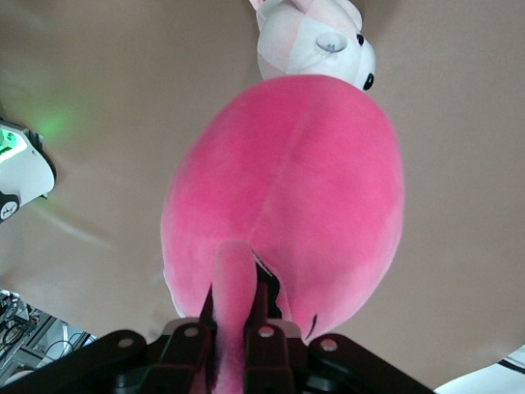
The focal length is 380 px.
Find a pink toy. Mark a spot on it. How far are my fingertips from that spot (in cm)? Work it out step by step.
Where the fingertips would meet: at (237, 320), depth ≈ 16.4 cm
Pink toy: at (288, 183), depth ≈ 19.9 cm
Ahead = object depth − fingertip depth = 19.9 − 16.4 = 3.5 cm
Right of the fingertips ≈ 2.4 cm
Down from the fingertips ≈ -6.0 cm
Distance = √(ahead² + right² + down²) = √(3.5² + 2.4² + (-6.0)²) = 7.3 cm
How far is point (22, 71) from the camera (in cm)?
63.1
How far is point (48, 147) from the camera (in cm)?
72.8
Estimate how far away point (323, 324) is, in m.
0.185
